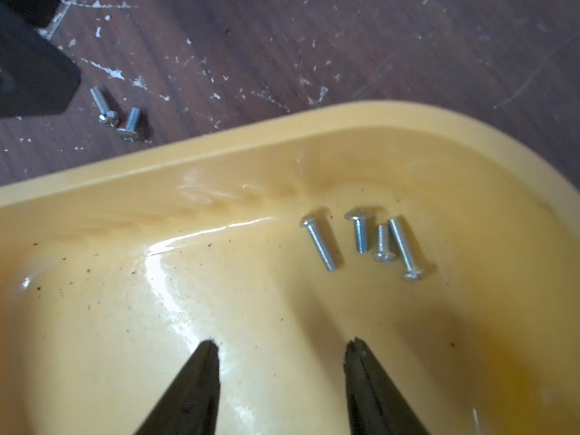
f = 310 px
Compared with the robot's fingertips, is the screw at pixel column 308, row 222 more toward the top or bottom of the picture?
top
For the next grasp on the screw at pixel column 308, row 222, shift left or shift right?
right
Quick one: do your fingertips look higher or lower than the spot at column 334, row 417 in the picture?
higher
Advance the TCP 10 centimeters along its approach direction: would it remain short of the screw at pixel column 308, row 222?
no
